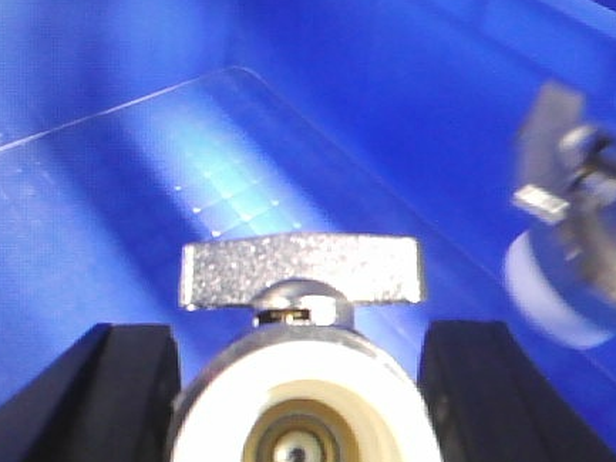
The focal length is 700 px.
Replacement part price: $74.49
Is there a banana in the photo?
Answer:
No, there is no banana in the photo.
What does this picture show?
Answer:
It shows a white, round fitting with a flat metal piece on top between two dark gripper fingers, with a similar item to the right, against a blue background.
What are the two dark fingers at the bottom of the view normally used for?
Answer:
They are normally used for gripping and holding objects.
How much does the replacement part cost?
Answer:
The replacement part costs $74.49.
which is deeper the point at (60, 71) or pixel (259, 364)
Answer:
point at (60, 71)
